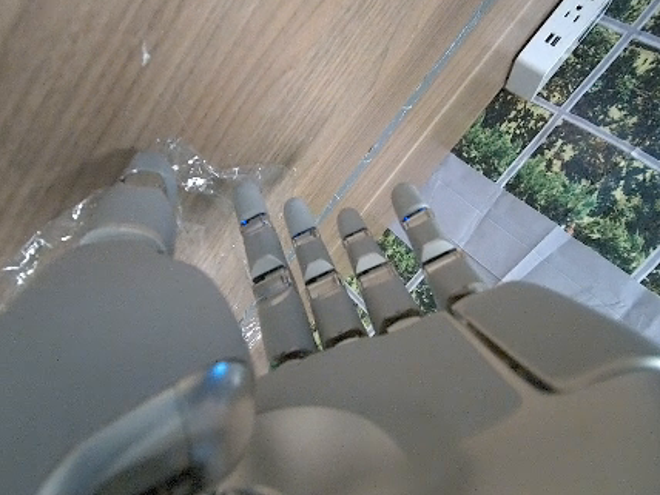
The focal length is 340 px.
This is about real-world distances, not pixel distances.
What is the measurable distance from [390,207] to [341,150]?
9.44 inches

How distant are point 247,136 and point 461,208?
0.450 meters

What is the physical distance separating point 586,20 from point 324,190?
0.428 metres

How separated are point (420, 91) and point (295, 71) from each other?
0.587ft

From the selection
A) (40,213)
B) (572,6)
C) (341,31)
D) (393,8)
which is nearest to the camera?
(40,213)

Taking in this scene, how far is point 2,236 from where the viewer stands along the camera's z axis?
0.113m

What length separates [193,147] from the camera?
0.156 metres

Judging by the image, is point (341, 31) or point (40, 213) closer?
point (40, 213)

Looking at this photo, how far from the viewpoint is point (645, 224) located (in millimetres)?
483

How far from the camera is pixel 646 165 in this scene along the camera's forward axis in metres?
0.492

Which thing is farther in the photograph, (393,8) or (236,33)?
(393,8)

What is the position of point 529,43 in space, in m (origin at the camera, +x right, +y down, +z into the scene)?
(0.260, -0.246, 0.482)

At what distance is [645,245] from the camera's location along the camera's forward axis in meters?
0.479

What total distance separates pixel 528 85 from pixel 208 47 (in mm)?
525

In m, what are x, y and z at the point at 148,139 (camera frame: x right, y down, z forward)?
(-0.075, -0.041, 0.136)

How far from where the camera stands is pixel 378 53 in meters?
0.229

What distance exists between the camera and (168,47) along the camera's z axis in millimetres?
120

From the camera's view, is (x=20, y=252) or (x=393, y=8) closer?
(x=20, y=252)

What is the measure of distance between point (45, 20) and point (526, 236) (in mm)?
566

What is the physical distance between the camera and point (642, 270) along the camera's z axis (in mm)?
477

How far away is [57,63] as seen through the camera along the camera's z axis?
96mm

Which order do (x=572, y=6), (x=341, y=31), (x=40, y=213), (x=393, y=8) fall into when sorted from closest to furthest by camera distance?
(x=40, y=213) → (x=341, y=31) → (x=393, y=8) → (x=572, y=6)

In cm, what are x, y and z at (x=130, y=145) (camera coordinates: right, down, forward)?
(-8.0, -3.7, 13.1)
